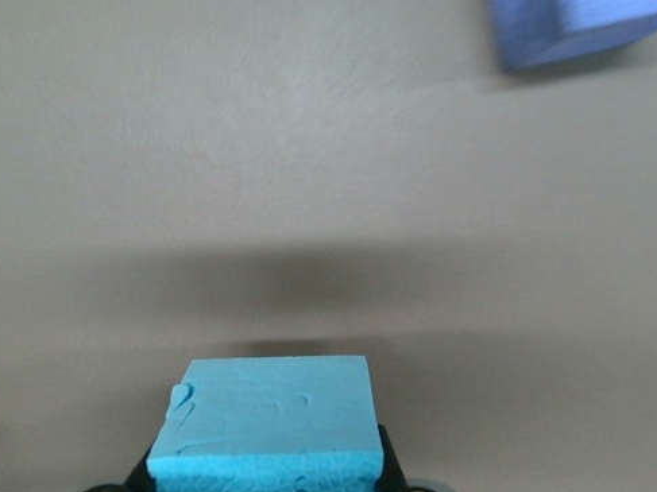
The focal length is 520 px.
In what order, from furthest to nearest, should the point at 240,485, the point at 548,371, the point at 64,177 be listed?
the point at 548,371, the point at 64,177, the point at 240,485

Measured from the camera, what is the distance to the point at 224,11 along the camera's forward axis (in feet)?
0.705

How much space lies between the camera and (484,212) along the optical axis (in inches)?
9.09

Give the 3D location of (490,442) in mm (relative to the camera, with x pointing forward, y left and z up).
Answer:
(244, -75, -92)

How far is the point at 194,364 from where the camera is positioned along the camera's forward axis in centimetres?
17.5

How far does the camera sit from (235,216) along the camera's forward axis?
8.87 inches

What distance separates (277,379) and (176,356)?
0.092m

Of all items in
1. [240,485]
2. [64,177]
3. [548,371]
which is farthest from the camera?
[548,371]

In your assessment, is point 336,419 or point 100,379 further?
point 100,379

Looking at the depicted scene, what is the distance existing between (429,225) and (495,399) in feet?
0.285

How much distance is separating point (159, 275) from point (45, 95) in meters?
0.090

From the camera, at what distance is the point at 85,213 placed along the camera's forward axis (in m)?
0.222

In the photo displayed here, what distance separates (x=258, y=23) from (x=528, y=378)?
19.6cm

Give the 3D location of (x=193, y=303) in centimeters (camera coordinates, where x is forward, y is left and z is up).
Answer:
(22.9, 6.0, -2.6)

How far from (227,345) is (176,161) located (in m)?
0.084

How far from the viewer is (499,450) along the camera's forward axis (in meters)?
0.245

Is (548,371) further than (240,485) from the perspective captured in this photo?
Yes

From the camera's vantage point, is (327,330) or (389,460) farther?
(327,330)

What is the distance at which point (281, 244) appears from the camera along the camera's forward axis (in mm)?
228

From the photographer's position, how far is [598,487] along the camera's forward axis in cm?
25.0

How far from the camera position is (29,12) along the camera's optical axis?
211 millimetres

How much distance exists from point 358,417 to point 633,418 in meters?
0.179

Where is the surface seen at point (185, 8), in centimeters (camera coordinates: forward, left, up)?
(21.4, 5.9, 9.8)
